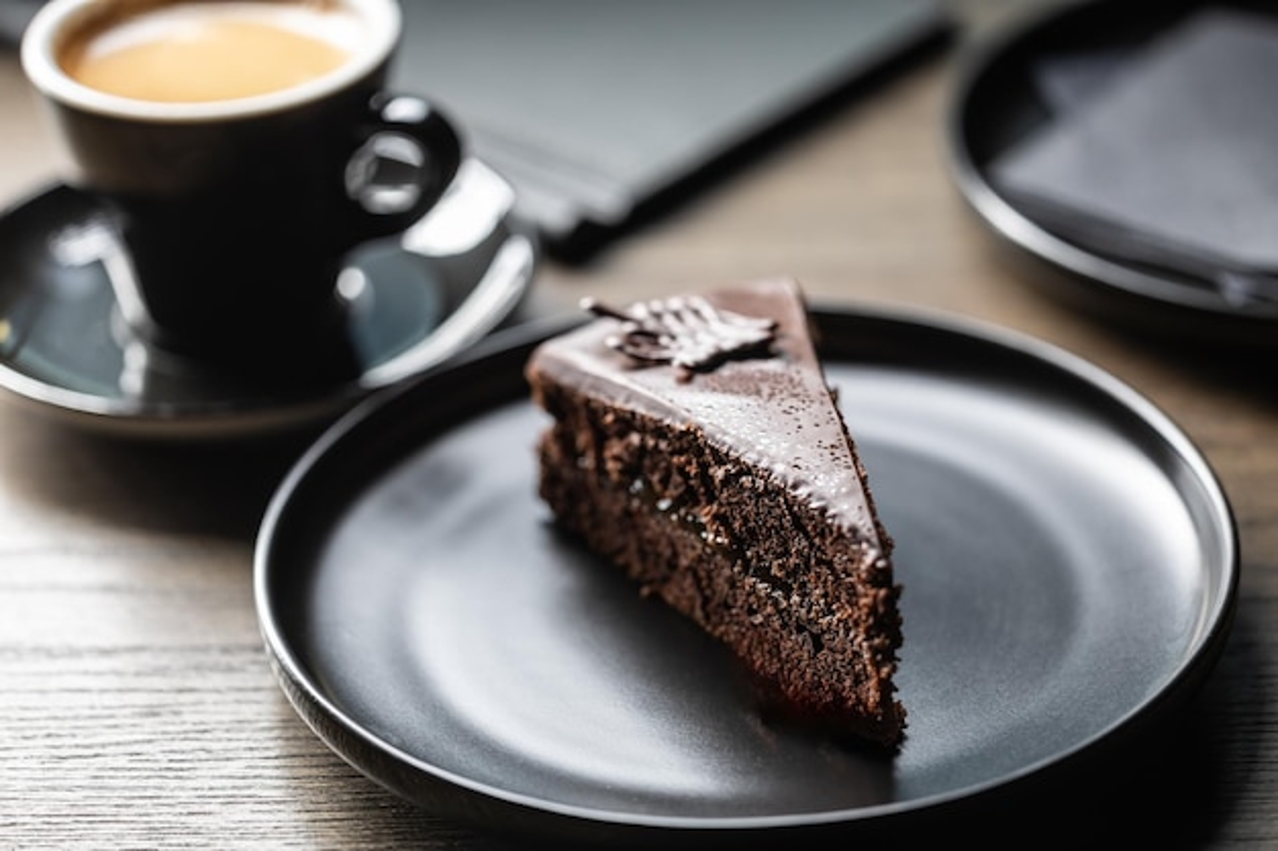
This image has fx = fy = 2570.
* **the black ceramic plate near <664, 711> camera range:** 51.5 cm.
* **the slice of chocolate cake near <731, 488> distance from viewpoint:** 53.0 cm.
* **the spot at pixel <356, 303> depth from viewpoint:** 64.2 cm.
